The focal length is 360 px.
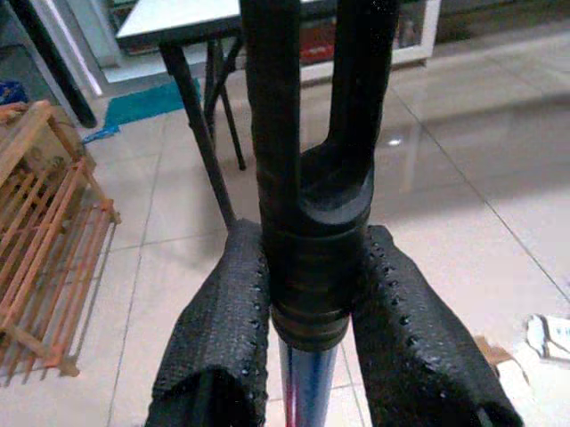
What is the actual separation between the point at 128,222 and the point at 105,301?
0.32 metres

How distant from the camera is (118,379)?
33.80 inches

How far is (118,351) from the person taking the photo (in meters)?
0.91

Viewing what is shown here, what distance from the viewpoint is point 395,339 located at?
0.204ft

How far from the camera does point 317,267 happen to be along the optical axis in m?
0.08

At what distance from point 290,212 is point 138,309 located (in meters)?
1.05

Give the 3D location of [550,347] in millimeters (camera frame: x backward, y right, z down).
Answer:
(-814, 599, 317)

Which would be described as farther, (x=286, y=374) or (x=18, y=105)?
(x=18, y=105)

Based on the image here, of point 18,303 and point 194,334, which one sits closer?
point 194,334

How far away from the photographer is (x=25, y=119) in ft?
3.06

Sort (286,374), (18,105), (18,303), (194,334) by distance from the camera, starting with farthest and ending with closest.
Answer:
(18,105) > (18,303) > (286,374) > (194,334)

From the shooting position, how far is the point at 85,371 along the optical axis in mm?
882

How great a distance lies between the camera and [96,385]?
852 mm

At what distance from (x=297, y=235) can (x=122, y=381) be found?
0.97 meters

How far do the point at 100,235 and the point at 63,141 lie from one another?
34.2 cm

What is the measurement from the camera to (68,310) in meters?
1.00

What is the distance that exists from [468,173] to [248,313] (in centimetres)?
137.2

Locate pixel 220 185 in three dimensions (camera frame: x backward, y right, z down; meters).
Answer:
(-0.853, -0.156, -0.054)

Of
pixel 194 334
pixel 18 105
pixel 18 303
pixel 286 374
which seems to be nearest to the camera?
pixel 194 334

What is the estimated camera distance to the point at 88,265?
110.8cm

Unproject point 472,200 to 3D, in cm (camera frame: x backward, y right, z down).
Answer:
(-116.7, 60.5, -2.4)

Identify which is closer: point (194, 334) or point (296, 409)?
point (194, 334)

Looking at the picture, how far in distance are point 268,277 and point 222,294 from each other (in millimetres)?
15
